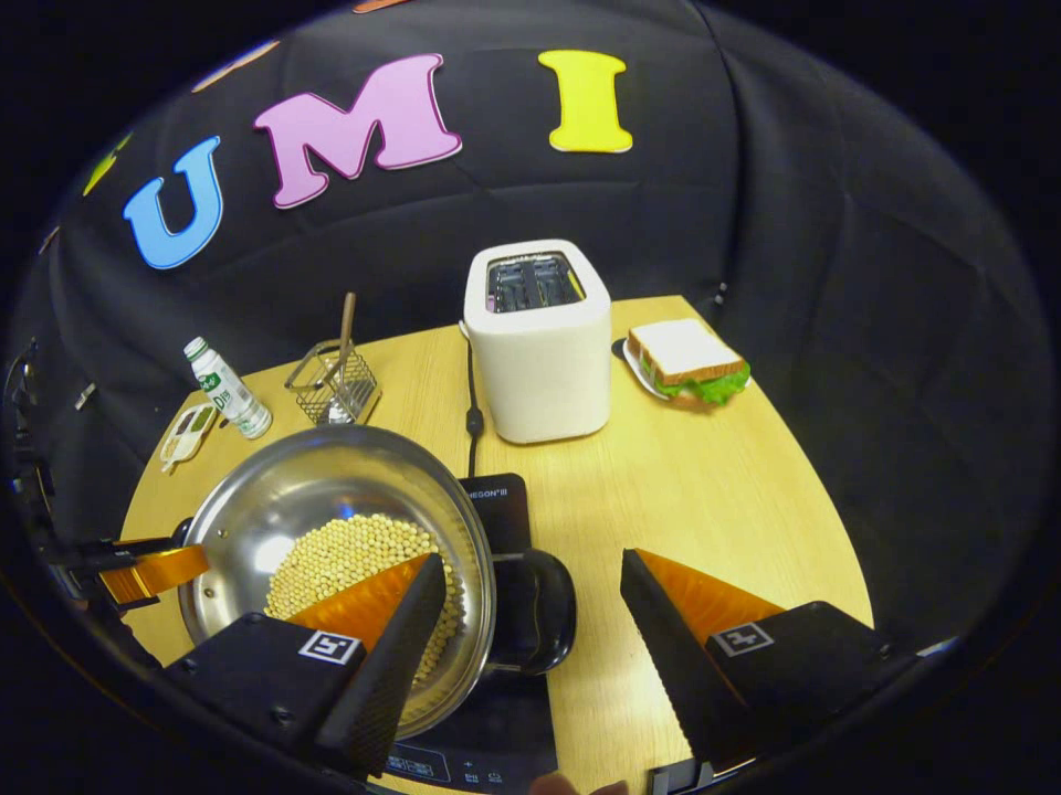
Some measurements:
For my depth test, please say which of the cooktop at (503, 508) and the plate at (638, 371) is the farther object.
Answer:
plate
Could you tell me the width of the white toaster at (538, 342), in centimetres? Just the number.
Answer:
11.3
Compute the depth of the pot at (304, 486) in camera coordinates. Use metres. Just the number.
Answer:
0.249
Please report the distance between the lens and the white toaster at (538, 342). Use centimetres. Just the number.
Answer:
26.8
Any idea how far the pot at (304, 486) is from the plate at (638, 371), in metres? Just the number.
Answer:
0.377
